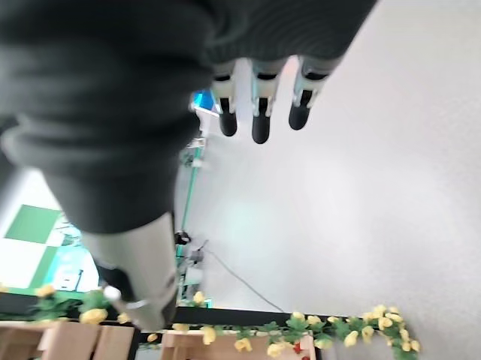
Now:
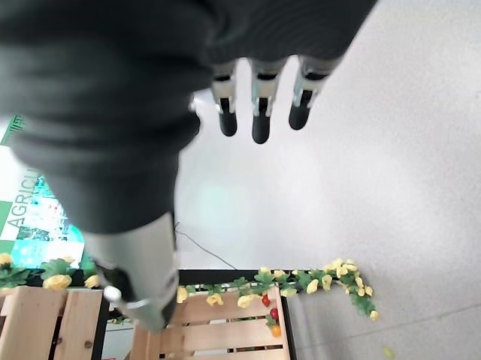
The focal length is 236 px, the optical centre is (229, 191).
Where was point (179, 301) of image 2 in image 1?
[206, 342]
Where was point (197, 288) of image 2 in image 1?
[224, 327]
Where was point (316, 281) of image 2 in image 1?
[356, 333]
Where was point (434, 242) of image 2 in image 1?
out of view
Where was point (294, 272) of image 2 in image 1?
[330, 319]
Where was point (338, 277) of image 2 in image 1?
[380, 329]
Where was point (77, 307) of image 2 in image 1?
[110, 344]
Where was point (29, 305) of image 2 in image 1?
[66, 341]
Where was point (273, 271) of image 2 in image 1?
[307, 316]
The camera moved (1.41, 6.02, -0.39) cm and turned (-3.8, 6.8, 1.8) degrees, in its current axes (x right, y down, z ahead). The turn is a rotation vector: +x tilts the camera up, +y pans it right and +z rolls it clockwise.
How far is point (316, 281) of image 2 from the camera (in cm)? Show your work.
Same point in image 1: (356, 333)
Lens distortion: small
Corrected for the turn = (356, 333) rotated by (3.8, -6.8, -1.8) degrees = (322, 302)
Shift in y = 302 - 281 = 21 px
Pixels from centre = 302 - 191 = 111 px
Depth = (focal length * move down - pixels from centre * move ahead) / shift = (236 * 6.02 - 111 * (-0.39)) / 21 = (1420.72 - (-43.29)) / 21 = 1464.01 / 21 = 69.7 cm
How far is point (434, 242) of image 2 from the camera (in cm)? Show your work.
Same point in image 1: out of view, so can't triangulate
Estimated depth ~ 64.7 cm
